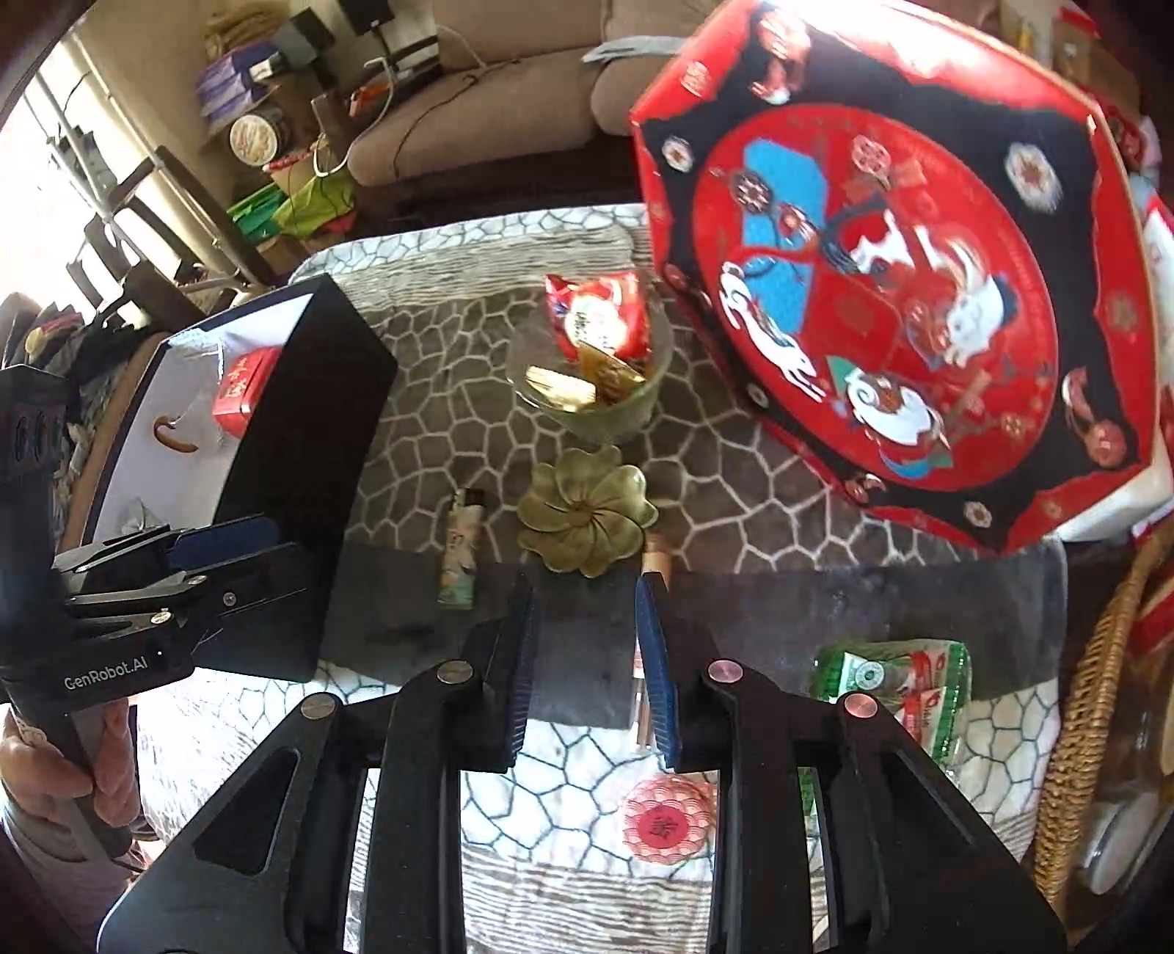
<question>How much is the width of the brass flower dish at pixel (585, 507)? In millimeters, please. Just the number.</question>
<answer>90</answer>
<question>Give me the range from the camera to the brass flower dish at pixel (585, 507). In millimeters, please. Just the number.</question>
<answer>288</answer>
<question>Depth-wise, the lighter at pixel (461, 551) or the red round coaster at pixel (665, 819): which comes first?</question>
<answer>red round coaster</answer>
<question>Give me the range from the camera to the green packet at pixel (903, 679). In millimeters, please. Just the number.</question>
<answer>183</answer>
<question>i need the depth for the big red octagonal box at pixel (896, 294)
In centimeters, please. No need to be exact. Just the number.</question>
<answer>13</answer>
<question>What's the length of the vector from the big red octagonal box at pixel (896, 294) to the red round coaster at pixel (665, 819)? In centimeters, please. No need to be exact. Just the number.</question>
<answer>24</answer>
